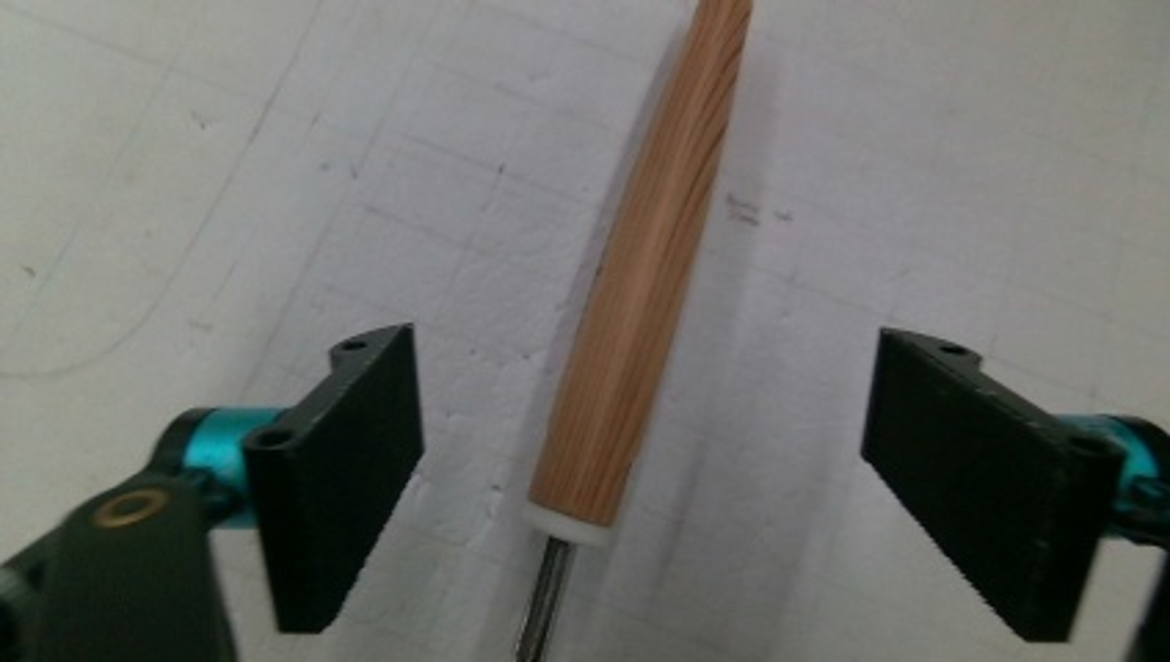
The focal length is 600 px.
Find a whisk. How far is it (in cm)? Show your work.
Location: (638, 277)
Edges: (583, 315), (672, 342)
Apparent size = sqrt((672 - 583)**2 + (342 - 315)**2) = 93 px
Physical size ~ 1.8 cm
Distance from the camera = focal length * physical size / apparent size = 600 * 1.8 / 93 = 11.6 cm
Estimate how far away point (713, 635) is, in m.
0.118
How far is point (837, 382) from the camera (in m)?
0.130
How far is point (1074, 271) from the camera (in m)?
0.138
